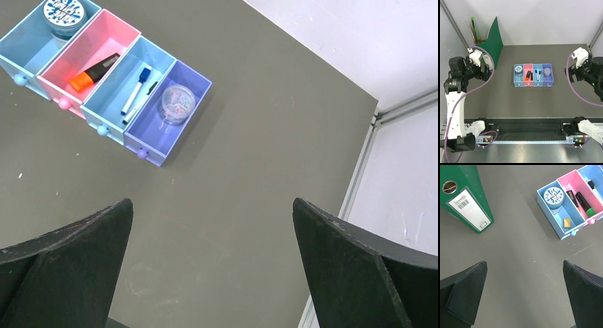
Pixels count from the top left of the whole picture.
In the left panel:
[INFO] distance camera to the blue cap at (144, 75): 20.2 in
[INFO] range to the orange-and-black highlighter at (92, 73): 18.7 in
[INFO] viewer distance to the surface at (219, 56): 23.0 in
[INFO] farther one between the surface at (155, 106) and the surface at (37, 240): The surface at (155, 106)
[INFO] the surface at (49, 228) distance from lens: 16.6 in
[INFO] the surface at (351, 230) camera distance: 3.8 in
